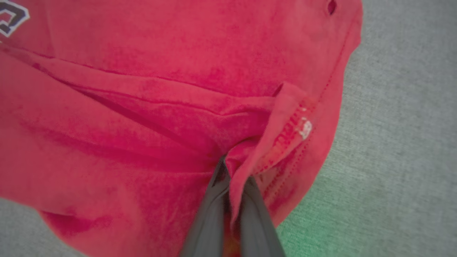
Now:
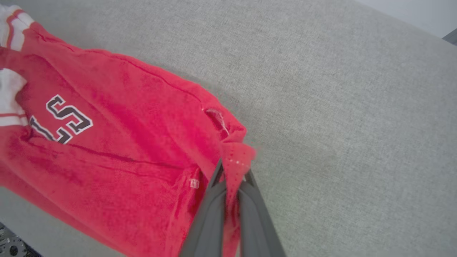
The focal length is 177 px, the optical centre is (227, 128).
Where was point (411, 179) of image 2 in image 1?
out of view
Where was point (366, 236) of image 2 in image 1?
out of view
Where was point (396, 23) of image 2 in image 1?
out of view
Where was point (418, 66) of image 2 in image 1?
out of view
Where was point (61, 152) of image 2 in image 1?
out of view
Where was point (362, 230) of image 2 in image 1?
out of view
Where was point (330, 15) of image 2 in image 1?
out of view
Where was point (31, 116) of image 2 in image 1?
out of view
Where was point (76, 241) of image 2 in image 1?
out of view
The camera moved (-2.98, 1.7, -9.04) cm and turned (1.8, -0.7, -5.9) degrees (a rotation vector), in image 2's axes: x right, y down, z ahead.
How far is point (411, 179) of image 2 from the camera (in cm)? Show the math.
In image 1: out of view, so can't triangulate
Depth by eye ≈ 18.1 cm
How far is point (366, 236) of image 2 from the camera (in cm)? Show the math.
In image 1: out of view, so can't triangulate
Depth by eye ≈ 17.1 cm
